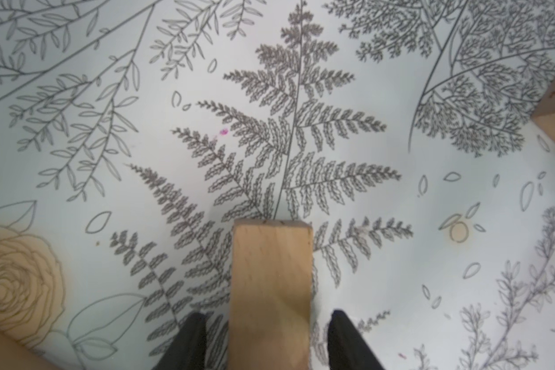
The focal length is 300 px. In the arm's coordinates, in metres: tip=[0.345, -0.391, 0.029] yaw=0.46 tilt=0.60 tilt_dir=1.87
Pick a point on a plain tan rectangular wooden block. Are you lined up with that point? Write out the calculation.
Plain tan rectangular wooden block: pixel (271, 247)
Where the gripper would land if lowered vertically: (262, 325)
Gap right in the picture ≈ 0.002 m
Gap up in the picture ≈ 0.024 m
Picture right, in the arm's axes = (cos(yaw), sin(yaw)) = (cos(0.46), sin(0.46)) = (0.896, 0.444)
Picture up, in the arm's axes = (-sin(yaw), cos(yaw)) = (-0.444, 0.896)
Move = gap right × picture right + gap up × picture up = 0.002 × (0.896, 0.444) + 0.024 × (-0.444, 0.896) = (-0.009, 0.022) m
Target = tip + move = (0.345, -0.391) + (-0.009, 0.022) = (0.336, -0.369) m
Length of the move = √((-0.009)² + 0.022²) = 0.024 m
Lined up (within 0.02 m)? 0.024 ≥ 0.02, so no
